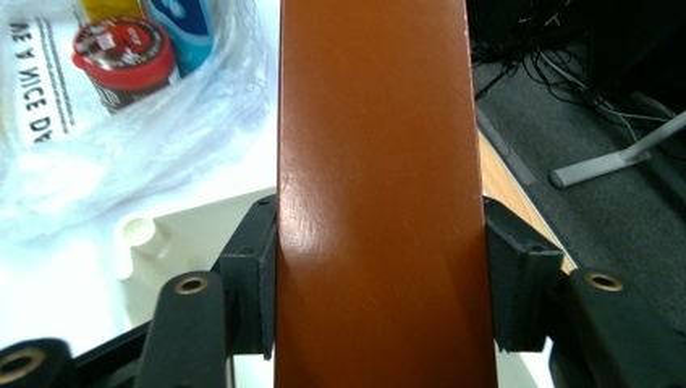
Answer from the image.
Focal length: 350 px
Prompt: I'd like to know the distance between point 71,20 and the brown box at 377,194.
Response: Around 42.8 centimetres.

Prompt: Which is further off, point 16,123 or point 347,173?
Response: My answer is point 16,123.

Prompt: I'd like the distance from the camera to the brown box at 377,194.
Response: About 8.3 centimetres.

Prompt: Give the depth of point 345,307 relative to the camera.
Response: Around 7.9 centimetres.

Prompt: What's the straight distance from point 347,173 over to point 345,307?
Response: Approximately 3.1 centimetres.

